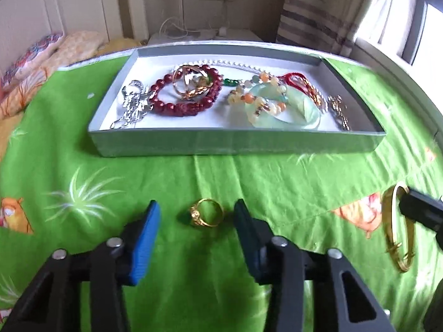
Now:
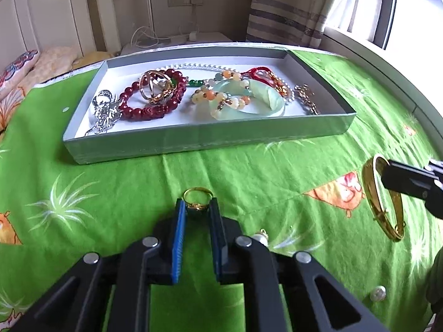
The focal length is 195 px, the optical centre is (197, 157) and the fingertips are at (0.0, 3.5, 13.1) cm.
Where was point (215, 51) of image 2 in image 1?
[251, 51]
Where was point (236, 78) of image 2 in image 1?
[274, 83]
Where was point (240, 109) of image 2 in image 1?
[276, 116]
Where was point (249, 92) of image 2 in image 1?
[285, 99]
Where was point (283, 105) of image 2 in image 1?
[318, 117]
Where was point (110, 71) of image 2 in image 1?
[141, 60]
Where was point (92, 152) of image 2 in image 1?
[119, 146]
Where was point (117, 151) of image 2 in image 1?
[146, 147]
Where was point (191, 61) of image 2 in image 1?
[226, 59]
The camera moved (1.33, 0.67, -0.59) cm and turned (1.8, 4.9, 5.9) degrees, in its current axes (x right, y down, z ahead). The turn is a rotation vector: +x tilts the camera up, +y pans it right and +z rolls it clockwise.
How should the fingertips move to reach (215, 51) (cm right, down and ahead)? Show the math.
Match in image 1: (251, 51)
Lens distortion: too large to triangulate
Depth ≈ 25.8 cm
Right of the camera ≈ 2.8 cm
Down from the camera ≈ -15.8 cm
Offset = (right, down, depth) - fingertips = (2.8, -15.8, 25.8) - (0.0, 3.5, 13.1) = (2.8, -19.3, 12.7) cm
Between the fingers? no
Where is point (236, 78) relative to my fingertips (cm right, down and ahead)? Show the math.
Match in image 1: (274, 83)
Lens distortion: too large to triangulate
Depth ≈ 19.4 cm
Right of the camera ≈ 4.2 cm
Down from the camera ≈ -8.4 cm
Offset = (right, down, depth) - fingertips = (4.2, -8.4, 19.4) - (0.0, 3.5, 13.1) = (4.2, -11.9, 6.3) cm
Between the fingers? no
